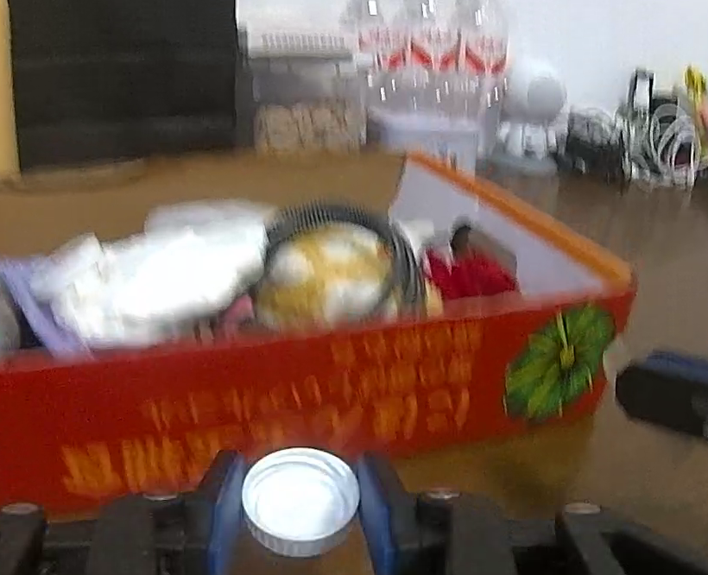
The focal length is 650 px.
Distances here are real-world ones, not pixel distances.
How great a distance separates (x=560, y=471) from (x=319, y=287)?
5.29 inches

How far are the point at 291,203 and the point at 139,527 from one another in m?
0.351

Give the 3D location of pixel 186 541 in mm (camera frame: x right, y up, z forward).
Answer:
(-27, -42, 99)

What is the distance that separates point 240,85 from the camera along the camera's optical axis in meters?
0.569

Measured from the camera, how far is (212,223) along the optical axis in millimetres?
327

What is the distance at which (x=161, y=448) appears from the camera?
20.2 centimetres

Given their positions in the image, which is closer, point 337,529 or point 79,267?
point 337,529

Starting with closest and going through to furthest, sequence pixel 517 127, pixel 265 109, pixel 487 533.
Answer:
pixel 487 533, pixel 265 109, pixel 517 127

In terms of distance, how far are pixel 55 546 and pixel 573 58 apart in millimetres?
835

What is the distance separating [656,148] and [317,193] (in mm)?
545

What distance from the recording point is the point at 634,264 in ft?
1.598

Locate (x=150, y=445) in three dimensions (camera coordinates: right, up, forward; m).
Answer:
(-0.066, -0.052, 0.200)

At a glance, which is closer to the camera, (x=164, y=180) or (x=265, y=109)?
(x=164, y=180)

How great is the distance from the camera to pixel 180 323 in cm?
23.7

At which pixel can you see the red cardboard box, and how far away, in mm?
[133,422], 193 mm

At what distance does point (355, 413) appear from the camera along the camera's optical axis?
228 millimetres

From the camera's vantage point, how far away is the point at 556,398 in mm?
270

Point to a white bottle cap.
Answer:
[299,502]

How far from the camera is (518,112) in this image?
725 millimetres
